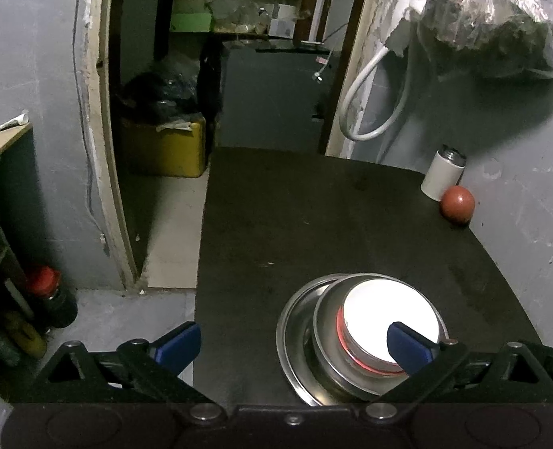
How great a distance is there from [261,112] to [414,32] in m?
0.721

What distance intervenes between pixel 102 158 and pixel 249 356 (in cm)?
79.6

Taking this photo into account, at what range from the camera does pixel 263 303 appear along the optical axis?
307mm

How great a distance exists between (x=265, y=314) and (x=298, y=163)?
0.336 meters

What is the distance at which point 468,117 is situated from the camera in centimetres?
49.9

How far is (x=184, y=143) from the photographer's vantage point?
5.317 ft

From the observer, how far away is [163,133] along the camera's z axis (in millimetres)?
1555

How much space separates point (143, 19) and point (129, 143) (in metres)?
0.779

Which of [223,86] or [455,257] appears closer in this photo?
[455,257]

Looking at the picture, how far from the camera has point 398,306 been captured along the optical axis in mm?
232

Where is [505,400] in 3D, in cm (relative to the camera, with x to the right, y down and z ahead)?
(5.6, 4.2, 4.8)

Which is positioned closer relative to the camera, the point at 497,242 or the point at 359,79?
the point at 497,242

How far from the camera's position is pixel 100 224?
916mm

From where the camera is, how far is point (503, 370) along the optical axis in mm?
61

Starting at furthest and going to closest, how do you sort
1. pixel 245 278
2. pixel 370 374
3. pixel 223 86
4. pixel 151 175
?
pixel 151 175
pixel 223 86
pixel 245 278
pixel 370 374

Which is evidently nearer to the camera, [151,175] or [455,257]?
[455,257]

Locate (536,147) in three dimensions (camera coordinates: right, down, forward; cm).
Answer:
(41.8, -14.0, 33.9)

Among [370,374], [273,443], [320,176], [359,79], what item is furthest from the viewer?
[359,79]

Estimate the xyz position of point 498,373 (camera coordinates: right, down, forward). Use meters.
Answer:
(0.064, 0.042, 0.061)

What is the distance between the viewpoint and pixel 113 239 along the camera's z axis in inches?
38.16

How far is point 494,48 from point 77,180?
3.499ft

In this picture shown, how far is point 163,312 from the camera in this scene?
1.085m

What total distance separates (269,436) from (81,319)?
126.1cm
